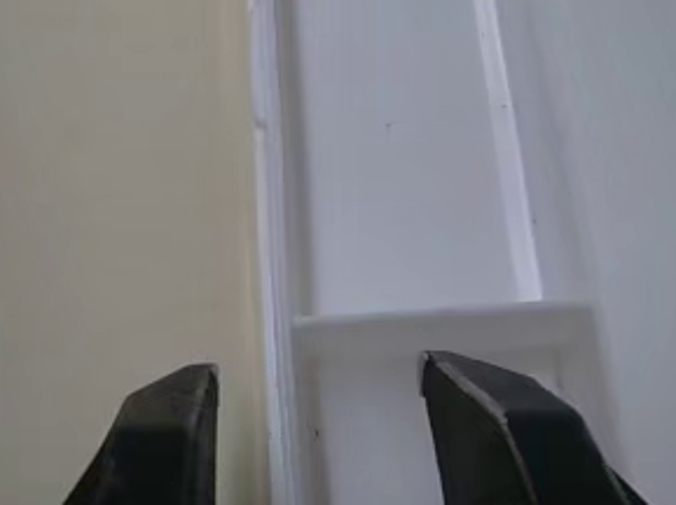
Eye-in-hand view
Input: Could you tell me how far apart pixel (422, 31) and pixel (307, 302) really are?
Output: Best guess: 0.050 meters.
Input: What's the distance to pixel (326, 129) from the camera position?
Output: The camera is 0.144 meters from pixel (326, 129).
Input: Need to know how much deeper pixel (338, 43) is than pixel (511, 426).
Output: Pixel (338, 43) is farther by 0.073 meters.
Input: In three-dimensional space, how far apart are pixel (398, 38) and pixel (511, 426)?
Output: Roughly 0.088 meters in a straight line.
Input: Of the two, pixel (307, 302) and pixel (244, 17), which one is farther back?
Output: Pixel (244, 17) is further.
Input: Can you tell if pixel (422, 31) is more than 0.3 meters away from the camera? Write 1 for yes and 0 for no.
Output: 0
Input: Where along the depth axis is pixel (398, 38), counting from the camera?
Output: Maybe 0.150 meters.
